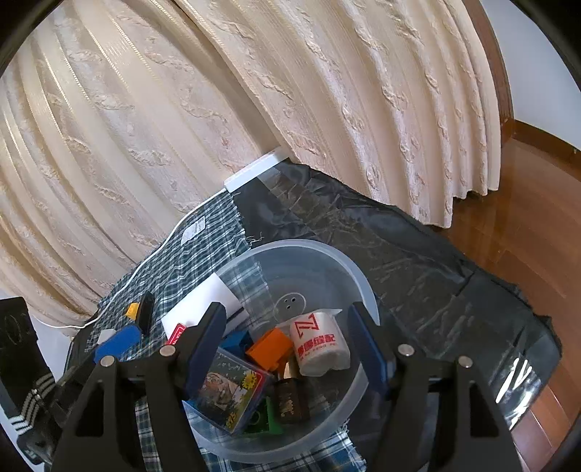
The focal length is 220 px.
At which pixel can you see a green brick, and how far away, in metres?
(263, 421), 0.129 metres

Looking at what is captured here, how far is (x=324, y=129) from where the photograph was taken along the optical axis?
51.4 centimetres

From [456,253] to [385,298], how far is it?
86 millimetres

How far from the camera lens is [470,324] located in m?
0.12

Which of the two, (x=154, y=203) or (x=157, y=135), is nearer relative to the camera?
(x=157, y=135)

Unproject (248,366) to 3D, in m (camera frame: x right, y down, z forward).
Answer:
(-0.028, 0.085, 0.144)

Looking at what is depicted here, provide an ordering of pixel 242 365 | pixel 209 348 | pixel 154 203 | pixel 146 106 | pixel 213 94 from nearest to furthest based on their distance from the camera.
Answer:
pixel 209 348, pixel 242 365, pixel 146 106, pixel 213 94, pixel 154 203

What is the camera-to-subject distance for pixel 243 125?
1.696ft

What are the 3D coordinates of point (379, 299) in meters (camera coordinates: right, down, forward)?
(0.082, 0.045, 0.183)

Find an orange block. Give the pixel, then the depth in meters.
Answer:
[271, 349], 0.159 meters

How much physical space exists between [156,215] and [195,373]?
1.957ft

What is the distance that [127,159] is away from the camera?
16.52 inches

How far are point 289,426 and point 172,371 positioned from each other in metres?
0.13

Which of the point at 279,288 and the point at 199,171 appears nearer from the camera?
the point at 279,288

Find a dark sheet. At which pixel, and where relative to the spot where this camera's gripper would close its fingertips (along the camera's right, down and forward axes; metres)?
(399, 254), offset (0.110, -0.030, 0.070)

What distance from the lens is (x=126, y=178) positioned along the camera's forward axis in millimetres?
449

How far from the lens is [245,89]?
39.5 cm

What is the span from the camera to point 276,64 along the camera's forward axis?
0.40 metres

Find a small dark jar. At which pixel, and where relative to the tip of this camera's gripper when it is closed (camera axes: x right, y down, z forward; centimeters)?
[291,399], offset (0.2, 7.7, 1.0)

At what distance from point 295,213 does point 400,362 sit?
0.29 m

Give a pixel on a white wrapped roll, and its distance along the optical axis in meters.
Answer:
[321,345], 0.144 meters

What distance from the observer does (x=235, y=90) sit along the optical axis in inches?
16.88
